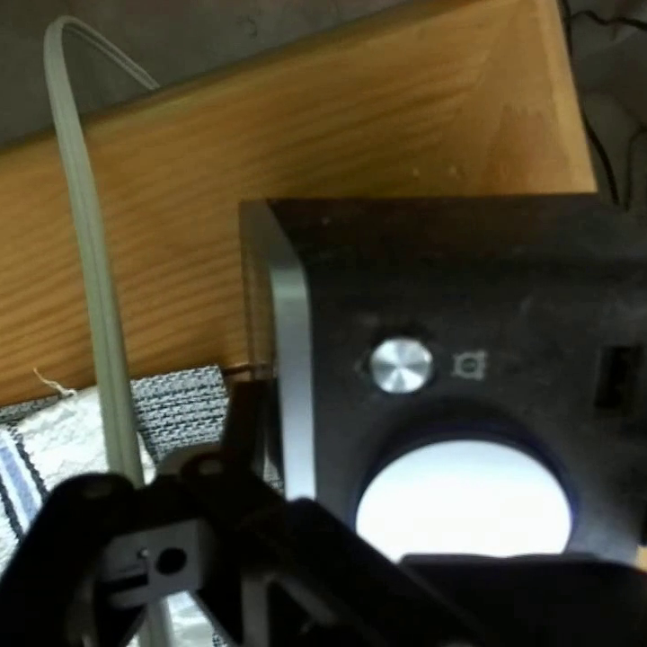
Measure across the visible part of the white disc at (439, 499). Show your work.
Real size: about 3.8 cm
Opposite edges: (359, 503), (565, 495)
Size in pixels = sqrt((565 - 359)^2 + (503 - 495)^2) = 206 px
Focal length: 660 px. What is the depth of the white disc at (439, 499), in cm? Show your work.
Distance = focal length * real size / size in pixels = 660 * 3.8 / 206 = 12.2 cm
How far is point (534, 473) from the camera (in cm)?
12.0
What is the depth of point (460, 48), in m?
0.173
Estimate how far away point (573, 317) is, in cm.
11.4
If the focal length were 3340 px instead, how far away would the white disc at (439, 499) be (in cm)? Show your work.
Distance = focal length * real size / size in pixels = 3340 * 3.8 / 206 = 61.6 cm
